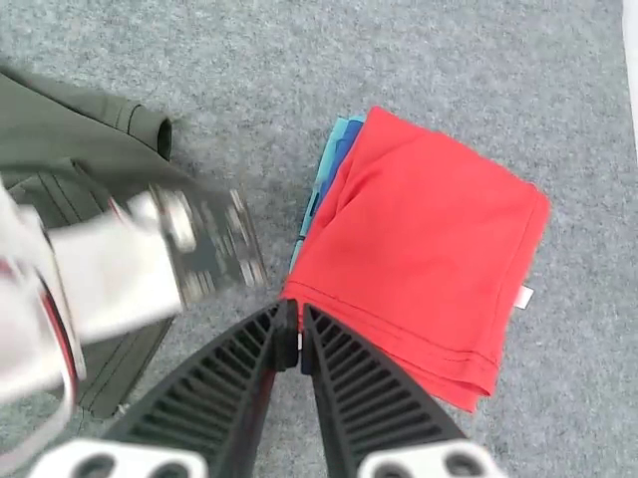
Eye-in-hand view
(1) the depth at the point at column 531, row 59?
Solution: 45.5 cm
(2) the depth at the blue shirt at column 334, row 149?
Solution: 33.9 cm
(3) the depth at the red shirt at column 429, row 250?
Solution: 29.7 cm
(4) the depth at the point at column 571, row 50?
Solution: 48.0 cm
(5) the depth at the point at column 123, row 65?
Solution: 31.1 cm
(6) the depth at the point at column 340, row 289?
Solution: 27.6 cm
